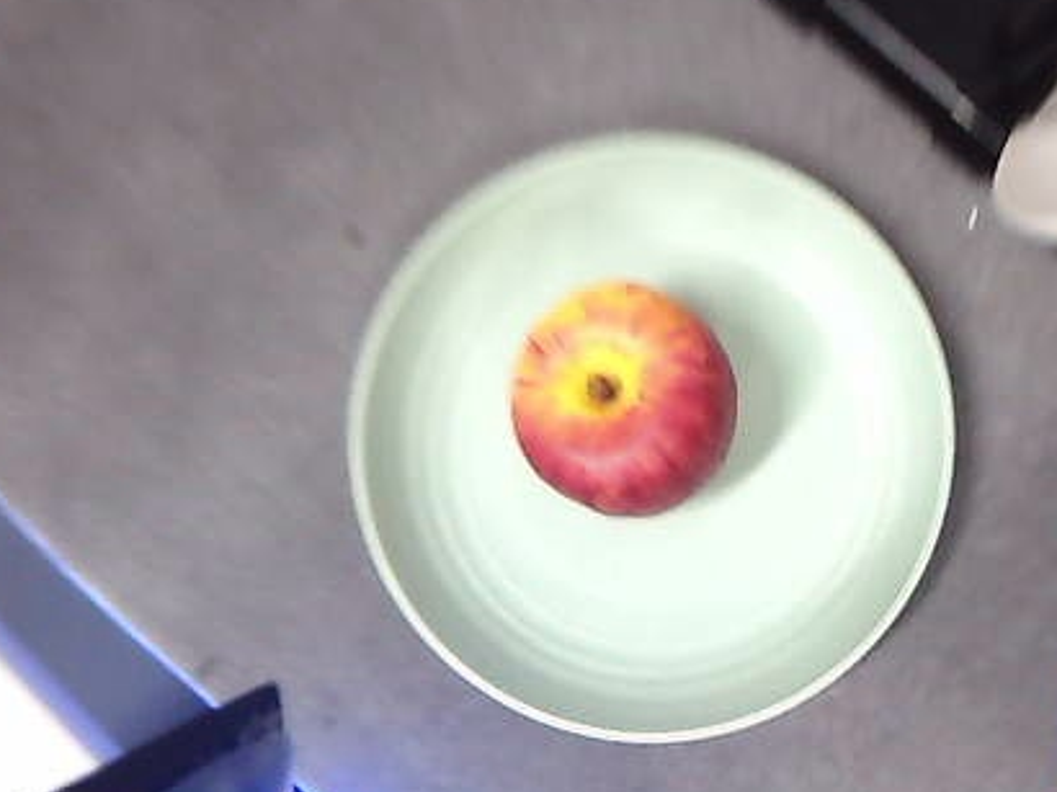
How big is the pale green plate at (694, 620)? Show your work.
Actual span ~ 20.3 cm
Opposite edges: (650, 135), (650, 741)
Apparent span = 741 - 135 = 606 px
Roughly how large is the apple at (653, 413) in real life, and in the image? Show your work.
Actual span ~ 6.7 cm
Opposite edges: (524, 349), (725, 450)
Apparent span = sqrt((725 - 524)**2 + (450 - 349)**2) = 225 px
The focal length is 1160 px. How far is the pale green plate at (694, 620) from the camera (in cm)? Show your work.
Distance = focal length * actual span / apparent span = 1160 * 20.3 / 606 = 38.9 cm
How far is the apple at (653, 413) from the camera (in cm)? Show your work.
Distance = focal length * actual span / apparent span = 1160 * 6.7 / 225 = 34.5 cm
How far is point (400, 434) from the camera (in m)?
0.395
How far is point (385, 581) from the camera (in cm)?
37.9
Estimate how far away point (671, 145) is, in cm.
39.4
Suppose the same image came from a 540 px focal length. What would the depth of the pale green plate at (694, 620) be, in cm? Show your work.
Distance = focal length * actual span / apparent span = 540 * 20.3 / 606 = 18.1 cm
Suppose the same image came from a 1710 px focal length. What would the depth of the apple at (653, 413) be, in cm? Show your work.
Distance = focal length * actual span / apparent span = 1710 * 6.7 / 225 = 50.9 cm
